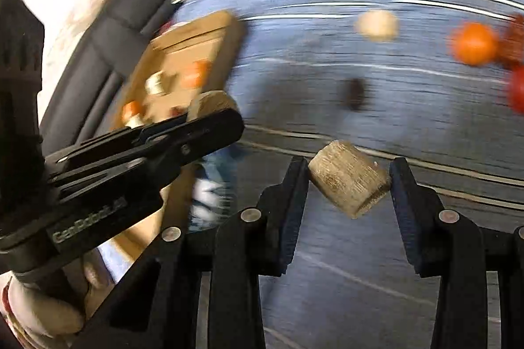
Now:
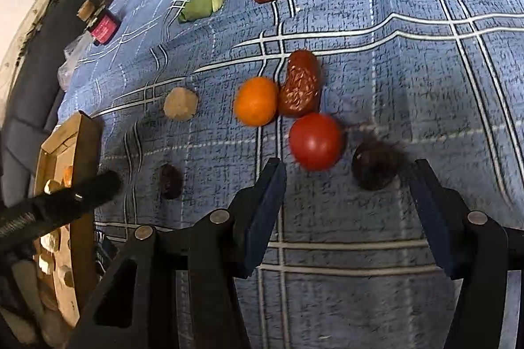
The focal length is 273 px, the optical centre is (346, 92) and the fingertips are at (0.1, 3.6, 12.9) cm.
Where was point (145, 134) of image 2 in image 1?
[325, 45]
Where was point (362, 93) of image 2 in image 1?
out of view
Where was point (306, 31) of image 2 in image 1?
[510, 0]
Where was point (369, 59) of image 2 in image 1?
out of view
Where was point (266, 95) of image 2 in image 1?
[485, 41]
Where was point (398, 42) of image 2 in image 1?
out of view
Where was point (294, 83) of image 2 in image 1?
[518, 39]
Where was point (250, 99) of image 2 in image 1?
[471, 40]
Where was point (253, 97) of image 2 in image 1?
[475, 39]
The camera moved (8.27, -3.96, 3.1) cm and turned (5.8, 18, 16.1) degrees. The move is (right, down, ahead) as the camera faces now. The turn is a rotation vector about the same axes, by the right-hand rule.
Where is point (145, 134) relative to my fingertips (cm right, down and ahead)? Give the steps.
Same point in image 1: (325, 45)
Lens distortion: too large to triangulate
Depth ≈ 20.5 cm
Right of the camera ≈ -19.0 cm
Down from the camera ≈ 4.0 cm
From the fingertips = (right, down, depth) - fingertips = (-19.0, 4.0, 20.5) - (0.1, 3.6, 12.9) = (-19.1, 0.4, 7.6) cm
Would closing now pinch that exact spot? no
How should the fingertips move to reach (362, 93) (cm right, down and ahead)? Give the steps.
Same point in image 1: out of view, so can't triangulate
Depth ≈ 17.7 cm
Right of the camera = (x - centre x) * depth / focal length = (362 - 346) * 17.7 / 273 = 1.0 cm
Down from the camera = (y - centre y) * depth / focal length = (93 - 92) * 17.7 / 273 = 0.1 cm
From the fingertips = (right, down, depth) - fingertips = (1.0, 0.1, 17.7) - (0.1, 3.6, 12.9) = (0.9, -3.5, 4.8) cm
Would closing now pinch that exact spot? no
